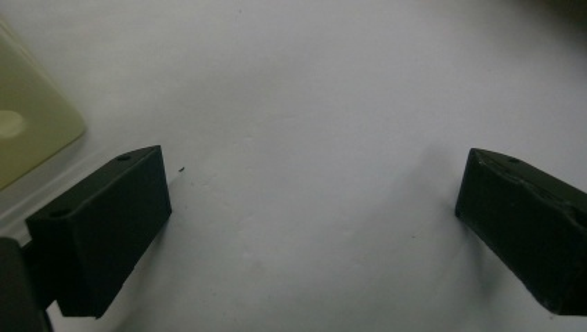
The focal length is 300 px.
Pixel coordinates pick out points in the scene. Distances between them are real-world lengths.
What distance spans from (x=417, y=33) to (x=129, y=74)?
0.402ft

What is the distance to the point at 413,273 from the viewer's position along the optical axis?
0.09 meters

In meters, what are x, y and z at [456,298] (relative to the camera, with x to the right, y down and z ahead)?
(0.048, 0.039, 0.088)

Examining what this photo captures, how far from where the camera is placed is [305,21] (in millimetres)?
132

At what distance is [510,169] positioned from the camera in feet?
0.23

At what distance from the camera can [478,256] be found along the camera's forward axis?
0.09 meters

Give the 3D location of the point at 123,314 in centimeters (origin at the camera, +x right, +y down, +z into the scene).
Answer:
(-4.8, 4.2, 8.4)

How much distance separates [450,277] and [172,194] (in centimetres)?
9.1

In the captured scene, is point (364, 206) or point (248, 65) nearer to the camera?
point (364, 206)

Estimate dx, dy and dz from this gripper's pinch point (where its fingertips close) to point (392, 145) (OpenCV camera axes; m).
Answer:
(0.031, -0.003, 0.001)

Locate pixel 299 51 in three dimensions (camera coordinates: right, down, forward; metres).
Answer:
(0.003, -0.048, 0.125)

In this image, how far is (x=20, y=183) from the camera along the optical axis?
99mm

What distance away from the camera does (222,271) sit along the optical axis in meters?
0.09

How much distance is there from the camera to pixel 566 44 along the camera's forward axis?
0.436 feet

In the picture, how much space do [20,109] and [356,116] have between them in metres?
0.10

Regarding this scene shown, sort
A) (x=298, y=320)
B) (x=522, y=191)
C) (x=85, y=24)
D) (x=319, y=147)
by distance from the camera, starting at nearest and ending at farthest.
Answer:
(x=522, y=191)
(x=298, y=320)
(x=319, y=147)
(x=85, y=24)

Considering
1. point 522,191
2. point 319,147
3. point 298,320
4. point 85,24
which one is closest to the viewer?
point 522,191

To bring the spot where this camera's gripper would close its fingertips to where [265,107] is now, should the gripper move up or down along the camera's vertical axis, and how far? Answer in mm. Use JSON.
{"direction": "up", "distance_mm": 18}

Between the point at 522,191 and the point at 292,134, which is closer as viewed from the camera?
the point at 522,191

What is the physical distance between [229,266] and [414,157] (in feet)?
0.24

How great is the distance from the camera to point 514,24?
13.6 cm

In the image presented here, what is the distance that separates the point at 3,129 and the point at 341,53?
4.54 inches

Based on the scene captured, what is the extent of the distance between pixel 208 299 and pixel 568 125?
5.70 inches

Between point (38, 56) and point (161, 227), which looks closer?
point (161, 227)

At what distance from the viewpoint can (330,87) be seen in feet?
0.39

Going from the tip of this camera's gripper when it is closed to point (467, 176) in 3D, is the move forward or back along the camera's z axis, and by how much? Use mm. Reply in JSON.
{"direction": "back", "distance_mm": 25}

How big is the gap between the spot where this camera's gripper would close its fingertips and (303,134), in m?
0.007
